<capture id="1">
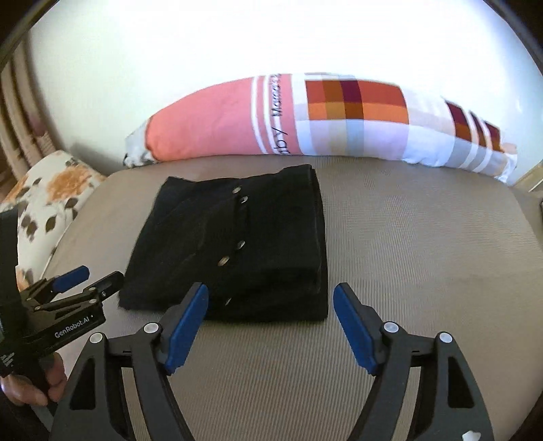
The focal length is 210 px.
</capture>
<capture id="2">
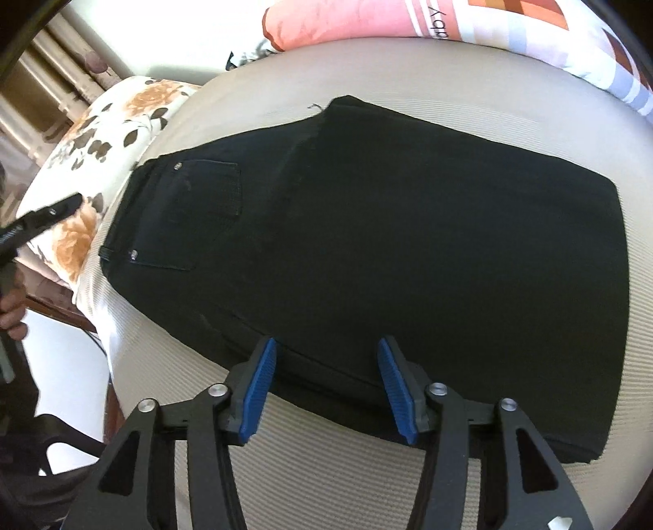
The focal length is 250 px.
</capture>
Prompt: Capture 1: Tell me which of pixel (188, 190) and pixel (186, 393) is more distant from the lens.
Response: pixel (188, 190)

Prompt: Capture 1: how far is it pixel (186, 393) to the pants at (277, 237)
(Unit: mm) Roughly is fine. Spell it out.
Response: one hundred ninety-six millimetres

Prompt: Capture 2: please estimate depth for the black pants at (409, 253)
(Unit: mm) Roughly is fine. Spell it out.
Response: one hundred thirty-nine millimetres

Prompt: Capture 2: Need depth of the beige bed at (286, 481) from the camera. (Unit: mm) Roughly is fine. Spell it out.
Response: one hundred eleven millimetres

